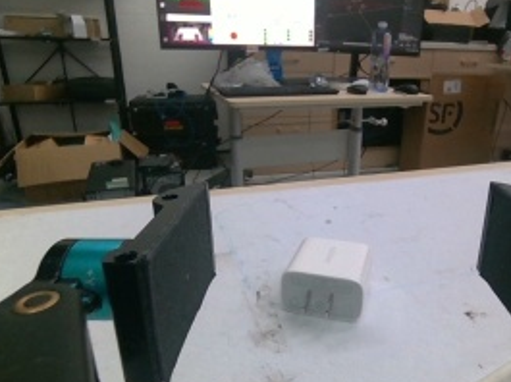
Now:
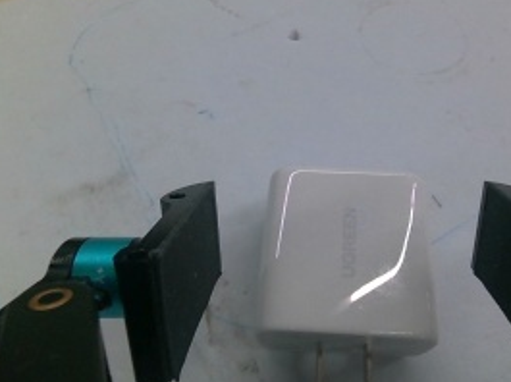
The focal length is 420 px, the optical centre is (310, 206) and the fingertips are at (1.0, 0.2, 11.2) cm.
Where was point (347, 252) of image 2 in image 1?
[328, 257]
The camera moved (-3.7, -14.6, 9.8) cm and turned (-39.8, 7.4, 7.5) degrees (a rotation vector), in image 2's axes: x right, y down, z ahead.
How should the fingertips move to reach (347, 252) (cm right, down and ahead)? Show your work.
Same point in image 1: (328, 257)
Lens distortion: small
With the camera's turn undone = (328, 257) rotated by (39.8, -7.4, -7.5) degrees = (255, -65)
Disparity in y = -65 - 252 = -317 px
Pixels from centre = -65 - 206 = -271 px
Depth = (focal length * move down - pixels from centre * move ahead) / disparity = (420 * (-14.6) - (-271) * 9.8) / (-317) = (-6132 - (-2655.8)) / (-317) = -3476.2 / (-317) = 11.0 cm
Right of the camera = (x - centre x) * depth / focal length = (347 - 310) * 11.0 / 420 = 1.0 cm
Down from the camera = (y - centre y) * depth / focal length = (252 - 206) * 11.0 / 420 = 1.2 cm
Offset = (right, down, depth) - fingertips = (1.0, 1.2, 11.0) - (1.0, 0.2, 11.2) = (0.0, 1.0, -0.2) cm
Between the fingers? yes
